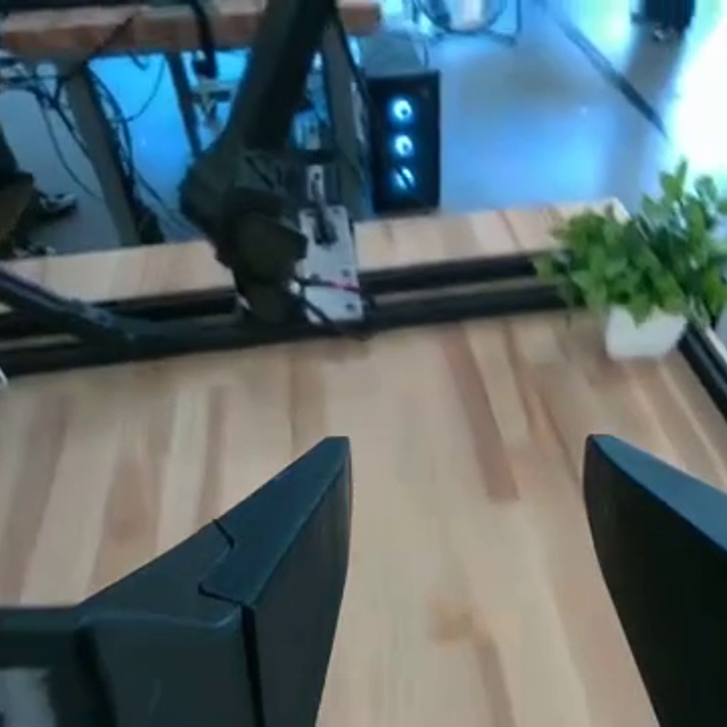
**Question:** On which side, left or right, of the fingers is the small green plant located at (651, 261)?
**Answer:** Right!

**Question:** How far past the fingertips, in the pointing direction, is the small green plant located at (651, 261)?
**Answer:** Approx. 39.1 cm.

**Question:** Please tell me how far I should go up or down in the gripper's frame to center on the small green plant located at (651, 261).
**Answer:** Down by 5.0 cm.

